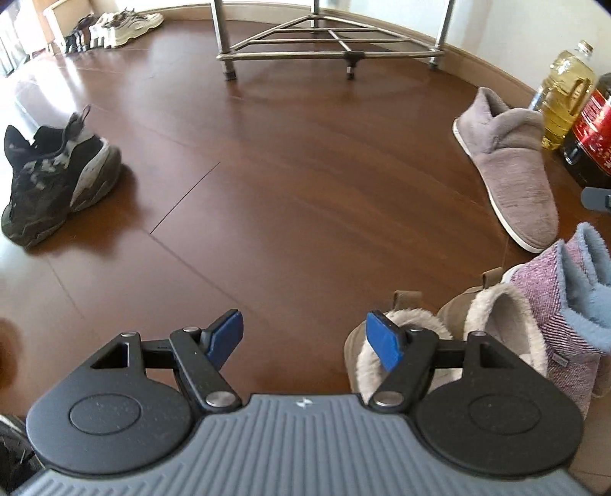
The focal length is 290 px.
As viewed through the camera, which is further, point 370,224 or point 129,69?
point 129,69

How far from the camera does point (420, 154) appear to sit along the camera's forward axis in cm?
39.3

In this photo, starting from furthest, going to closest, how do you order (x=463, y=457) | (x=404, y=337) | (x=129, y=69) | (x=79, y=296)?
(x=129, y=69)
(x=79, y=296)
(x=404, y=337)
(x=463, y=457)

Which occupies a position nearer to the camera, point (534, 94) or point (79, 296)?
point (79, 296)

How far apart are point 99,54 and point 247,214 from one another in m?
1.127

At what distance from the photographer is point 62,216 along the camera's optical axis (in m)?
0.322

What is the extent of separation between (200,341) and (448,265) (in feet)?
0.966

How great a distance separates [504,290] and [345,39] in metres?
0.571

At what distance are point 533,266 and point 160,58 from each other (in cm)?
90.9

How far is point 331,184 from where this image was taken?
0.361m

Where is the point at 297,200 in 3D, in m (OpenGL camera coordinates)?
(-0.015, 0.070, -0.349)

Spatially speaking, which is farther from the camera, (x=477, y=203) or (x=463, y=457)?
(x=477, y=203)

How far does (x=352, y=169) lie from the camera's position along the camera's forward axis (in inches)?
14.72

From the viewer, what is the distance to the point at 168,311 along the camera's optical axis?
287mm

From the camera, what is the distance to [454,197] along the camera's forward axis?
0.359m

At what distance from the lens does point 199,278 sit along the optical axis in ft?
1.000

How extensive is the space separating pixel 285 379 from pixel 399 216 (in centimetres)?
22.6

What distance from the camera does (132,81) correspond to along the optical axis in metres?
0.532

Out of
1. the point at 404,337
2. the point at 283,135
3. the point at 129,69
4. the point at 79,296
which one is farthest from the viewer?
the point at 129,69

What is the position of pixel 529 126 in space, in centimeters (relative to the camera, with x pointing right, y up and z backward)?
(28.5, 17.2, -27.3)

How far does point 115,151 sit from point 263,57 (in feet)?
1.020

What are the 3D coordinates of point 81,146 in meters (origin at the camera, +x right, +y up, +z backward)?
(-0.311, 0.153, -0.287)

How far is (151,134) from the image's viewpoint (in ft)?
1.371
